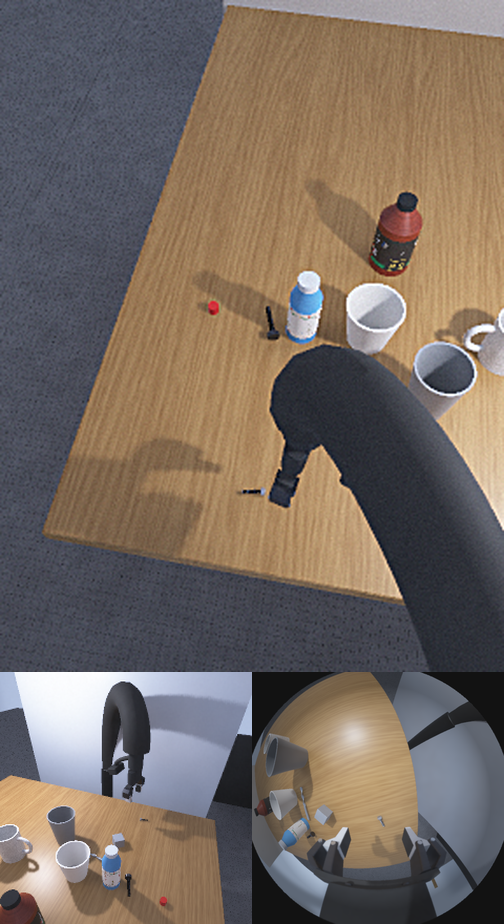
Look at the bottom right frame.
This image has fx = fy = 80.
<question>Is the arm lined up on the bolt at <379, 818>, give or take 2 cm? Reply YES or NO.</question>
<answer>NO</answer>
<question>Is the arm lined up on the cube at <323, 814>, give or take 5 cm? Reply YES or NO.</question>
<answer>NO</answer>
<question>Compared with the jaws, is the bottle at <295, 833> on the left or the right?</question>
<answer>Hmm, left.</answer>
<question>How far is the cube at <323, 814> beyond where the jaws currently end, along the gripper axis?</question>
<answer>7.0 cm in the pointing direction.</answer>
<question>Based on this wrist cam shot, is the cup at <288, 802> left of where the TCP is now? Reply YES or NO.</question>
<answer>YES</answer>
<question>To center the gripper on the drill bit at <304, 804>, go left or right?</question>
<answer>From what I can see, left.</answer>
